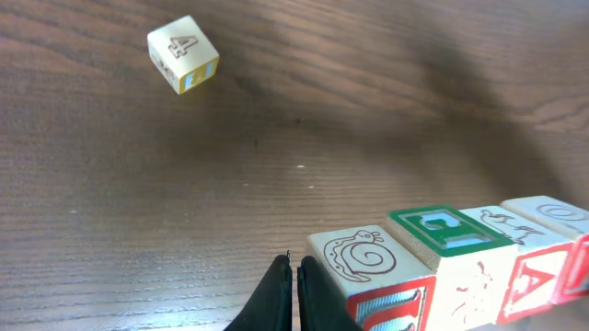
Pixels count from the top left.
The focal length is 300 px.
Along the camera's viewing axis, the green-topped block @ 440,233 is 94 millimetres out.
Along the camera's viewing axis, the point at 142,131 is 189 millimetres out.
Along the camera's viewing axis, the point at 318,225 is 225 millimetres out.
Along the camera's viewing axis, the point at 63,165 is 171 millimetres out.
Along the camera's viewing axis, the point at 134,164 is 185 millimetres out.
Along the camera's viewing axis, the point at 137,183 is 184 millimetres out.
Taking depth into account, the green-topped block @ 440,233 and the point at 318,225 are 137 millimetres apart.
